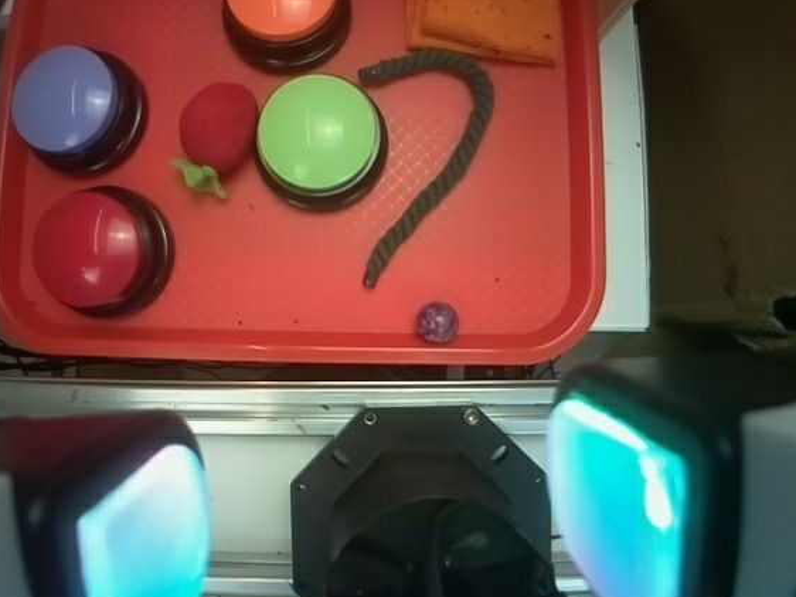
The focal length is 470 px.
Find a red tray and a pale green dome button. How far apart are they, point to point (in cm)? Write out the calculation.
Red tray: pixel (544, 253), depth ≈ 31.7 cm
Pale green dome button: pixel (319, 135), depth ≈ 28.1 cm
Gap in the image plane ≈ 16.4 cm
Depth gap = 31.7 - 28.1 = 3.6 cm
Distance = √(gap in the image plane² + depth gap²) = √(16.4² + 3.6²) = 16.8 cm
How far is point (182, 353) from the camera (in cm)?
29.7
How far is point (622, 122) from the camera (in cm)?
32.9
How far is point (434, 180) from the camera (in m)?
0.310
